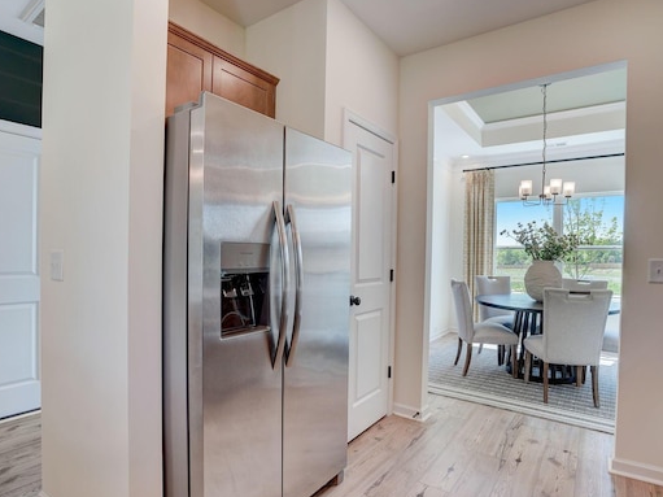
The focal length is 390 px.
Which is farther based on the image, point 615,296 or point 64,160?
point 615,296

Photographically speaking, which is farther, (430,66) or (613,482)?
(430,66)

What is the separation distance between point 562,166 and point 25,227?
247 inches

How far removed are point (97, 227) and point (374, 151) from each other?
1.90 m

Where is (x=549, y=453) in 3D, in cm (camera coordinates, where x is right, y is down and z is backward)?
(139, 131, -245)

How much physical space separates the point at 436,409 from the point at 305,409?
67.6 inches

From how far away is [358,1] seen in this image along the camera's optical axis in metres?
2.49

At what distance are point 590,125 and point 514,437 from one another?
389 centimetres

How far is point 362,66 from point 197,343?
7.17ft

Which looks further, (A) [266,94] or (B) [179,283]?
(A) [266,94]

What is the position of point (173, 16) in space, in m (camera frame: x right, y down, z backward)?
(-0.95, -1.38, -2.39)

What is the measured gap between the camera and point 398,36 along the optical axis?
2875mm

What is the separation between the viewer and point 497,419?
117 inches

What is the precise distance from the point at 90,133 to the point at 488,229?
5604mm

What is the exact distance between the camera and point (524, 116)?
493 centimetres

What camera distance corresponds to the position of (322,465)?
1.96 m

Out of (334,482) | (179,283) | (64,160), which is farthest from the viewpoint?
(334,482)

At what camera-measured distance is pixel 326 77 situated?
7.83ft

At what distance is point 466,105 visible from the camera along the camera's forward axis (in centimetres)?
456

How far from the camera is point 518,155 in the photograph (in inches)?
227

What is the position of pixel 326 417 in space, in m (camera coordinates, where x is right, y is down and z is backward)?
(-0.03, 0.86, -1.98)

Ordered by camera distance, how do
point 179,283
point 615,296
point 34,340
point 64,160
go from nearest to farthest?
point 179,283
point 64,160
point 34,340
point 615,296

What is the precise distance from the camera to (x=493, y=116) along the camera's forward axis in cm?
495
